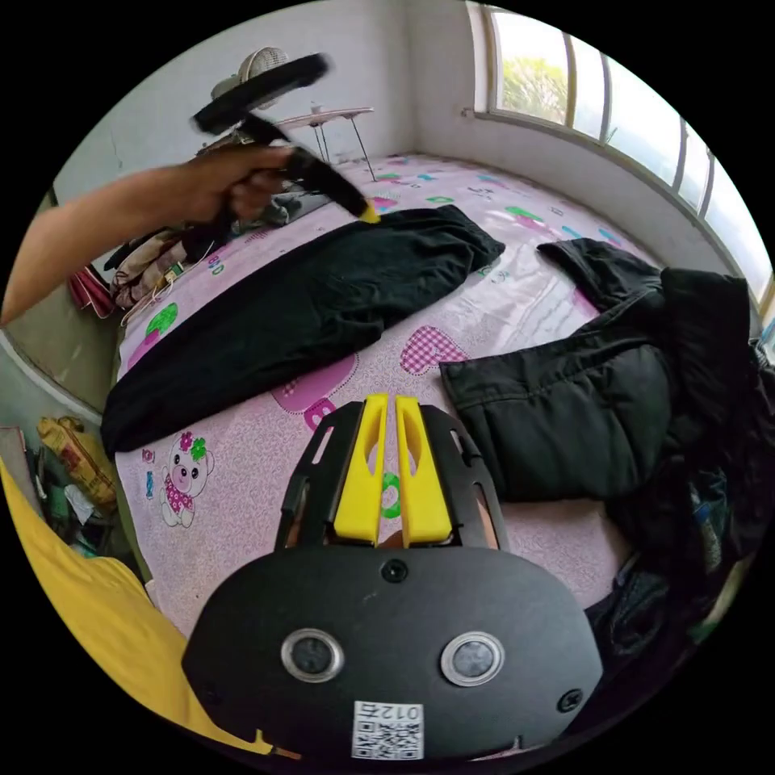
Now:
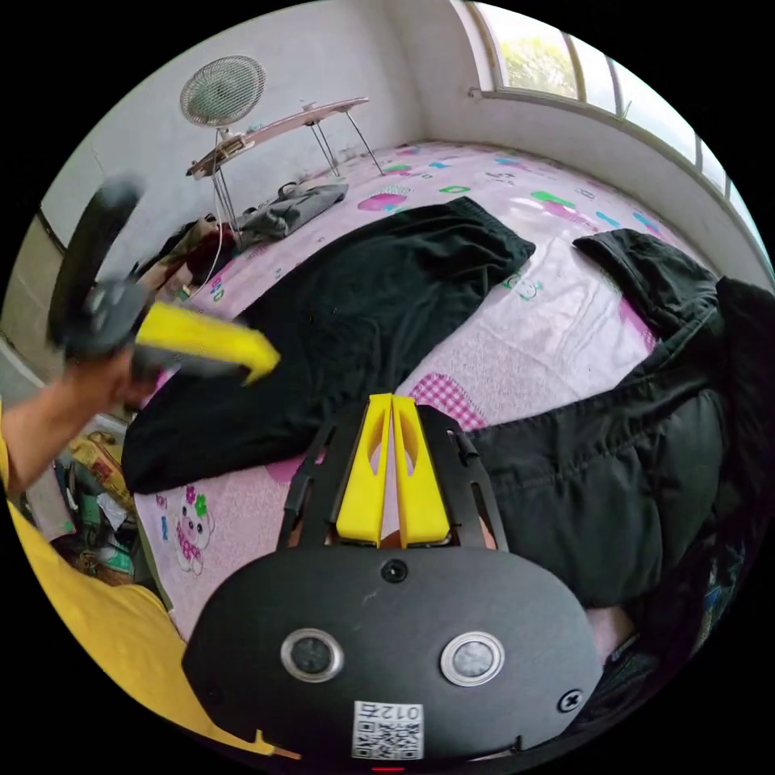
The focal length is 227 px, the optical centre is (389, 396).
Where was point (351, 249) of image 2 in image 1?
[356, 235]
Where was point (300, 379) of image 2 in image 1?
[312, 326]
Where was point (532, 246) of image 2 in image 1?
[502, 246]
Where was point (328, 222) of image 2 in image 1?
[326, 215]
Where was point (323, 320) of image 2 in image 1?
[332, 284]
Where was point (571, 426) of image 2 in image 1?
[535, 362]
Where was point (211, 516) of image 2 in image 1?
[210, 456]
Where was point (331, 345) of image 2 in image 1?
[340, 302]
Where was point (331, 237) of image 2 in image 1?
[330, 227]
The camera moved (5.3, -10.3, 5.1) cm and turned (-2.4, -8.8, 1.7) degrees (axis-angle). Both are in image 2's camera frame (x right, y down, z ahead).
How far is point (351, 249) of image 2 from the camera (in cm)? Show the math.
Match in image 1: (356, 235)
Lens distortion: too large to triangulate
Depth by eye ≈ 38.4 cm
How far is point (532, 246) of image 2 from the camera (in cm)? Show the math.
Match in image 1: (502, 246)
Lens distortion: too large to triangulate
Depth by eye ≈ 32.3 cm
